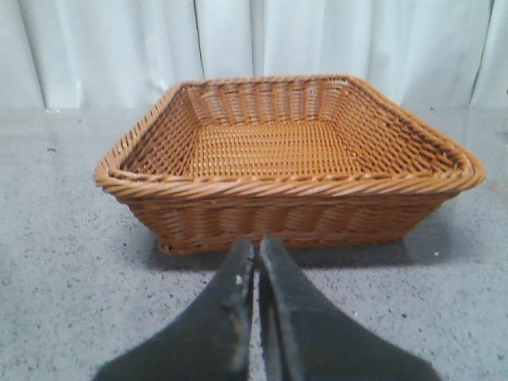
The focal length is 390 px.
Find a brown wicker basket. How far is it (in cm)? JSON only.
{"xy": [286, 186], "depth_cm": 21.9}
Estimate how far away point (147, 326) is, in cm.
21.5
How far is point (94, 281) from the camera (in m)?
0.251
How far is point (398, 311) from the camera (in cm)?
22.2
